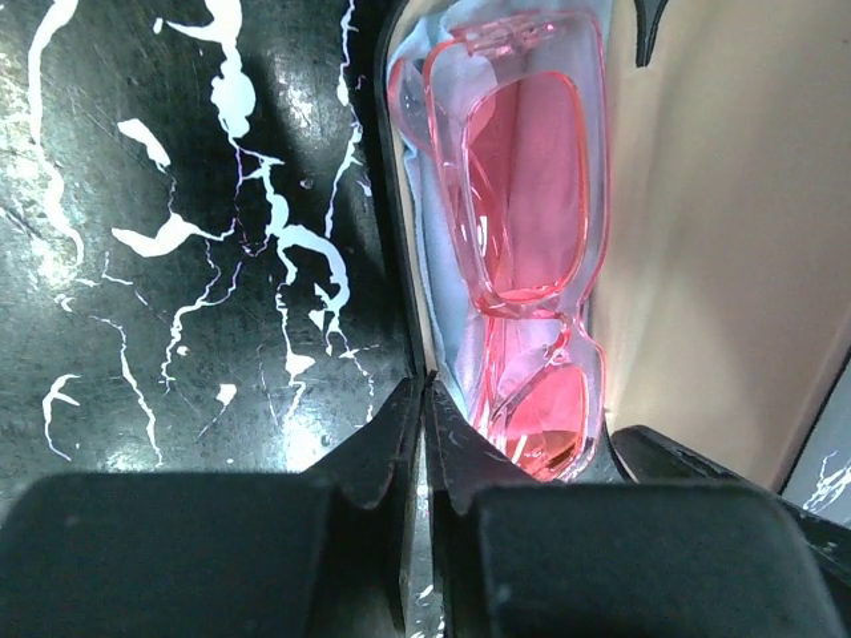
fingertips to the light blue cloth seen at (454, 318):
2.9 centimeters
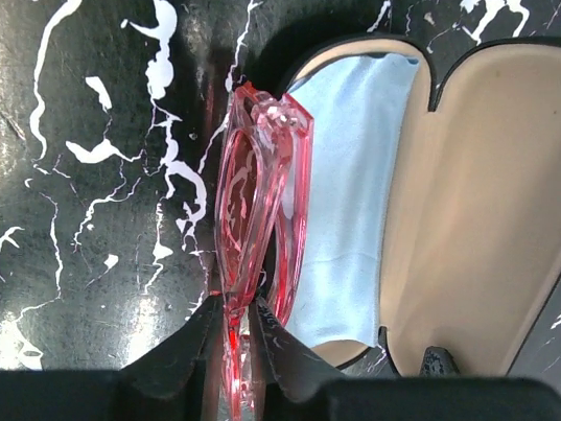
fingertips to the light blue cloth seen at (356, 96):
8.5 centimeters
